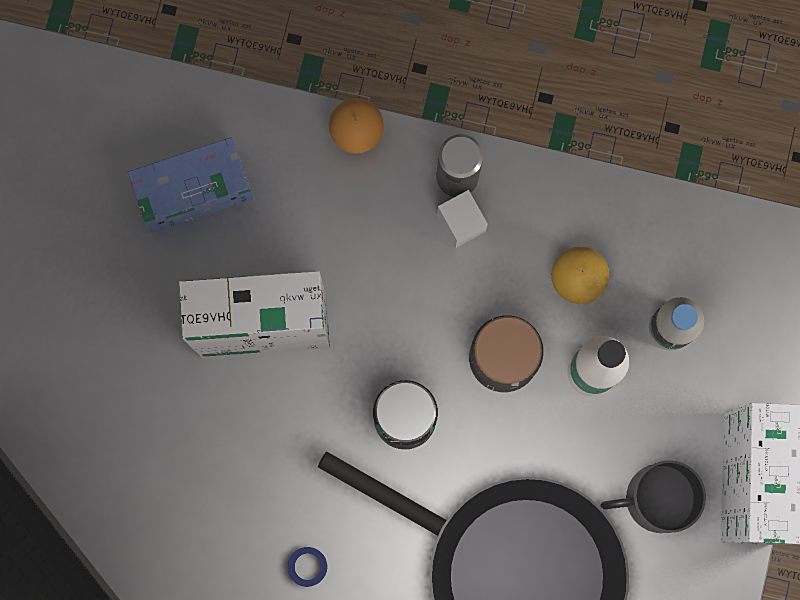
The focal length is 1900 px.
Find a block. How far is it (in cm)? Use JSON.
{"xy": [462, 219], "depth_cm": 231.4}
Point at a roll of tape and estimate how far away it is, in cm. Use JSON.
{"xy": [292, 566], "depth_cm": 230.1}
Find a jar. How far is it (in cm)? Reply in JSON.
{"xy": [506, 353], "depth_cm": 225.5}
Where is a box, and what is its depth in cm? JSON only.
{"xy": [254, 314], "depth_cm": 214.3}
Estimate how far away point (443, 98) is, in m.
3.22
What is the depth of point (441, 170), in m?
2.27
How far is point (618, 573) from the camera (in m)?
2.29
